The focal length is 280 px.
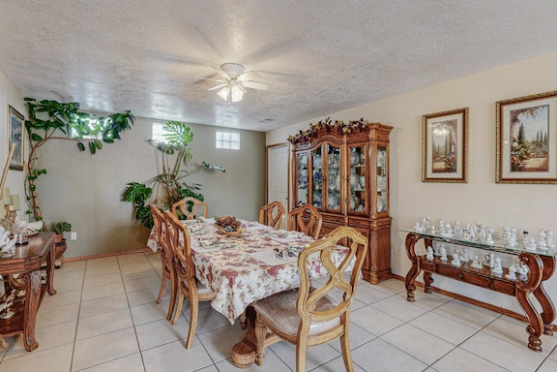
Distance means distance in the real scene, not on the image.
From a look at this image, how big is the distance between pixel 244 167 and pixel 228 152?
0.45 metres

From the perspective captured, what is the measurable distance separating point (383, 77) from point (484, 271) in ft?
6.61

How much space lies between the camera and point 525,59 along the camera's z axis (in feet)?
8.28

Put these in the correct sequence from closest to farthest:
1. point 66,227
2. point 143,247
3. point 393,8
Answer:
1. point 393,8
2. point 66,227
3. point 143,247

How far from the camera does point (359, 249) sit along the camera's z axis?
169 cm

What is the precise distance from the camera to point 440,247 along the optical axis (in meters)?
3.09

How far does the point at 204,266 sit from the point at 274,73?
1895 mm

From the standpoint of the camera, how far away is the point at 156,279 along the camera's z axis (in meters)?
3.49

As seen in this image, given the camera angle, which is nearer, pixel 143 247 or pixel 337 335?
pixel 337 335

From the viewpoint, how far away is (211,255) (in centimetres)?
202

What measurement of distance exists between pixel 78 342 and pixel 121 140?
10.5ft

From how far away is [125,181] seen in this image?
4.53 meters

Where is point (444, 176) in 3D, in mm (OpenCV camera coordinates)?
(1789, -103, 3138)

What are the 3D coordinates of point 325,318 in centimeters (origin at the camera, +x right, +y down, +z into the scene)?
(26, 74, 162)

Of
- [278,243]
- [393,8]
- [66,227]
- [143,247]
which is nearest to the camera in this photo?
[393,8]

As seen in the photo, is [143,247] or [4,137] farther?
[143,247]

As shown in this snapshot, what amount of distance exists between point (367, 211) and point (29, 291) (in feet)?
10.8

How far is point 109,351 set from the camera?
204 cm

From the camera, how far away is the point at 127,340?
2179mm

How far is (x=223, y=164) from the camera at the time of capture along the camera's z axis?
555 cm

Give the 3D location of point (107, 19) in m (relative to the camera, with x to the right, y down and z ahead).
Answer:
(-1.12, -1.08, 1.77)

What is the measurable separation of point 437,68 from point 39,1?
309 centimetres

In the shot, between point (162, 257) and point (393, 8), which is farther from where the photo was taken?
point (162, 257)
